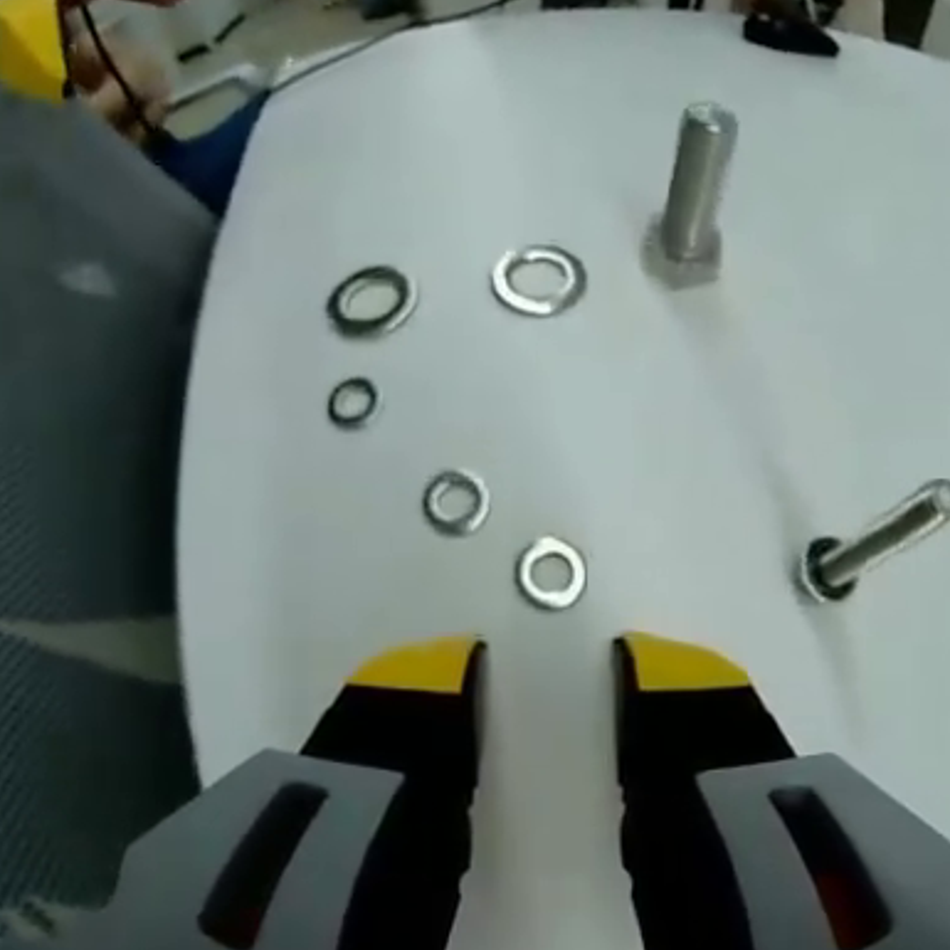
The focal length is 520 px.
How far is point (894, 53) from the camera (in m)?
0.424
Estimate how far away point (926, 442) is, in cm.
15.0
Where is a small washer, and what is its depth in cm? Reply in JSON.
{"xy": [546, 549], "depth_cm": 13.9}
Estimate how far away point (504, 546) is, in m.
0.140
